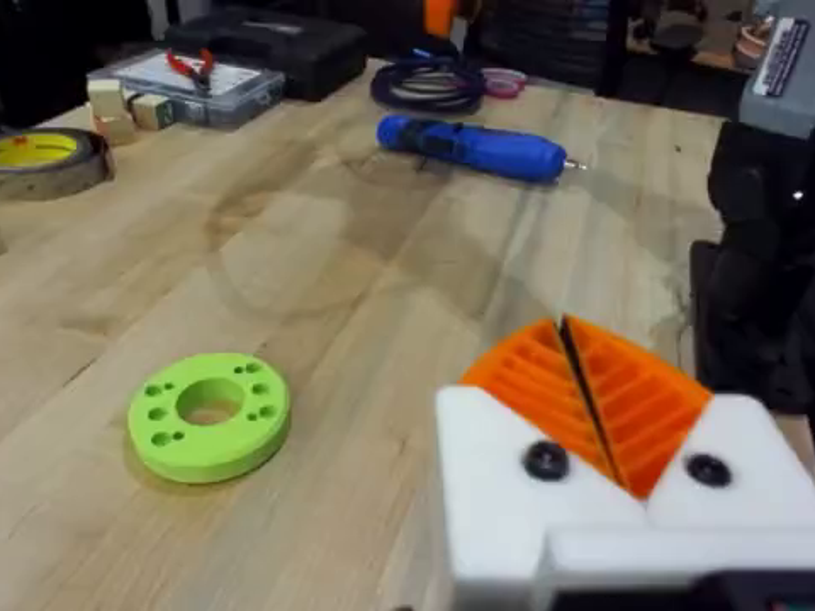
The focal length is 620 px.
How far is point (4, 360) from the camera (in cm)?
39.4
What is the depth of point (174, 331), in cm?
42.8
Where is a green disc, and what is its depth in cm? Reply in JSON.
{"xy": [209, 404], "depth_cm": 37.4}
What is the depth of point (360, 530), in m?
0.317
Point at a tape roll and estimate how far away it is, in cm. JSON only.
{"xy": [33, 163], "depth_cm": 58.6}
